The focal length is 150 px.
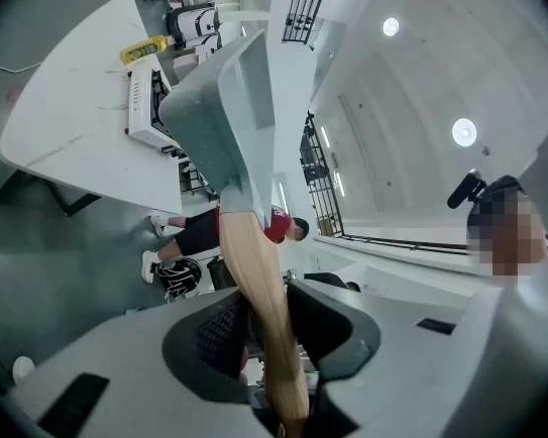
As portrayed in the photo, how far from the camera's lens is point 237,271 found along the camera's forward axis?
0.276 ft

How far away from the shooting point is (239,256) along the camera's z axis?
0.08 m

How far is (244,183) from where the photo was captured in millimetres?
88

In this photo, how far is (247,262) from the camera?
8.2 centimetres

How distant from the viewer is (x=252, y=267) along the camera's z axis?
8.2cm

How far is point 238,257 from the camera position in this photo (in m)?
0.08

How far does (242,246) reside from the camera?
82mm
